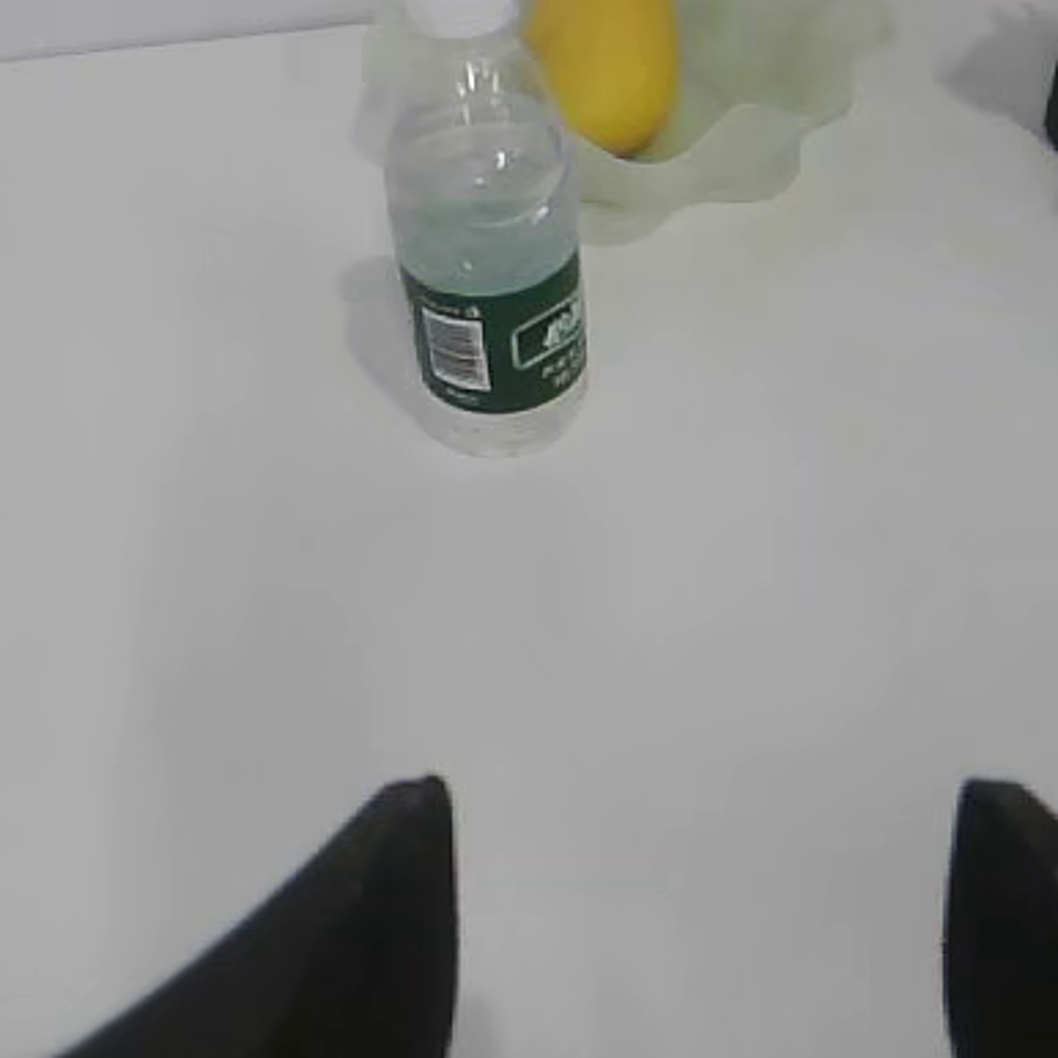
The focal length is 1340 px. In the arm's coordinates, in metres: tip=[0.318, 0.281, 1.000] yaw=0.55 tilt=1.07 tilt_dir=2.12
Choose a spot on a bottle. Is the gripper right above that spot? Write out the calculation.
Bottle: pixel (478, 160)
Going straight down, the gripper lands: below the picture
Error right in the picture ≈ -0.060 m
Error up in the picture ≈ 0.283 m
Picture right, in the arm's axes = (cos(yaw), sin(yaw)) = (cos(0.55), sin(0.55)) = (0.853, 0.523)
Picture up, in the arm's axes = (-sin(yaw), cos(yaw)) = (-0.523, 0.853)
Move = error right × picture right + error up × picture up = -0.060 × (0.853, 0.523) + 0.283 × (-0.523, 0.853) = (-0.199, 0.210) m
New position = tip + move = (0.318, 0.281) + (-0.199, 0.210) = (0.119, 0.491) m
Length of the move = √((-0.199)² + 0.210²) = 0.289 m
Lined up (within 0.02 m)? 0.289 ≥ 0.02, so no
